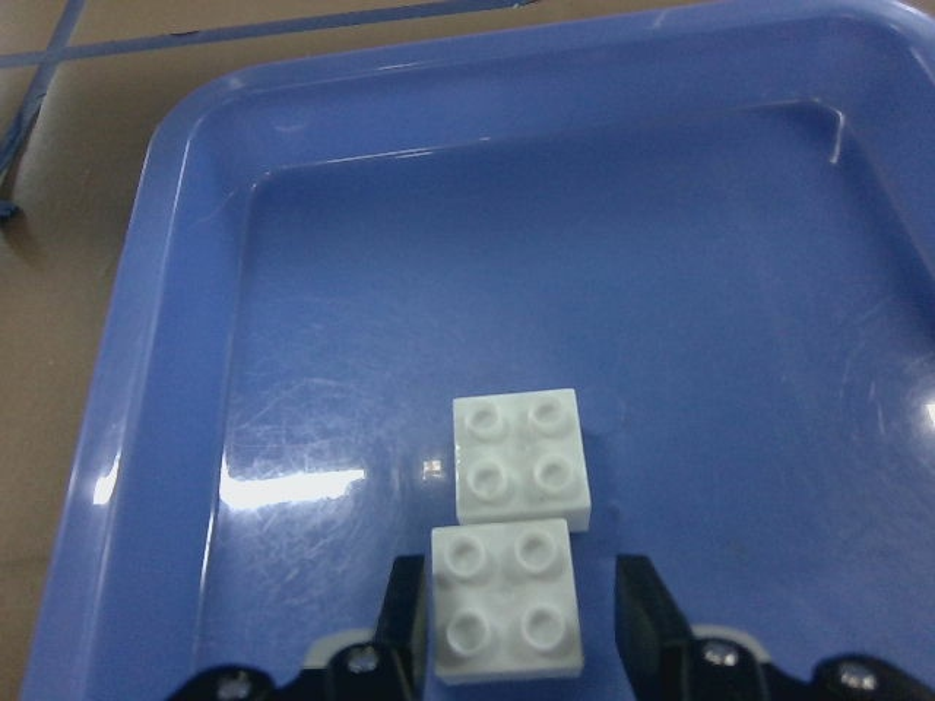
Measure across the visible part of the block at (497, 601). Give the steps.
Actual size ≈ 3.2 cm
Edge pixels: (434, 605), (576, 597)
Size in pixels = √((576 − 434)² + (605 − 597)²) = 142 px
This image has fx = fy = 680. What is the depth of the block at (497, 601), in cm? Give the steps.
Distance = focal length × actual size ÷ size in pixels = 680 × 3.2 ÷ 142 = 15.3 cm
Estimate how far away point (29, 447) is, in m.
0.21
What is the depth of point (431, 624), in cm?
15.3
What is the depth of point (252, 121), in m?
0.24
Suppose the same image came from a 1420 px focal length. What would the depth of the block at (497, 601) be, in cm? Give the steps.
Distance = focal length × actual size ÷ size in pixels = 1420 × 3.2 ÷ 142 = 32.0 cm
